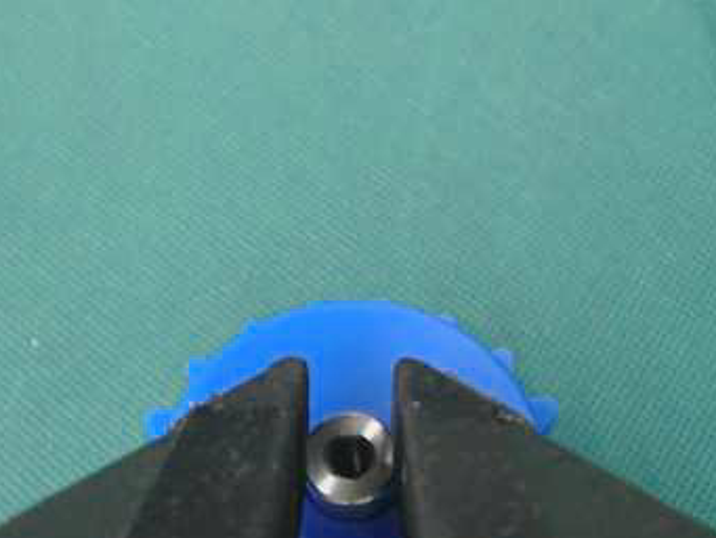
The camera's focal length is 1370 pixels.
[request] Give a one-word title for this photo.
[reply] Gear
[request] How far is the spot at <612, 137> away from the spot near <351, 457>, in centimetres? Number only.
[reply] 10.8
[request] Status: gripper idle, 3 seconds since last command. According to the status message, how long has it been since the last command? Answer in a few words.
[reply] 3 seconds
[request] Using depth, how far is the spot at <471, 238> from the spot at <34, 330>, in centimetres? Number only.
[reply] 7.6
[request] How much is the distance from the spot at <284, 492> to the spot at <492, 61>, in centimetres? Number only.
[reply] 15.1
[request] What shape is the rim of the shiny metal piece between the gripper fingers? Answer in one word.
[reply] Round
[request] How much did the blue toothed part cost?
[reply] The photo doesn't show what the blue part cost.
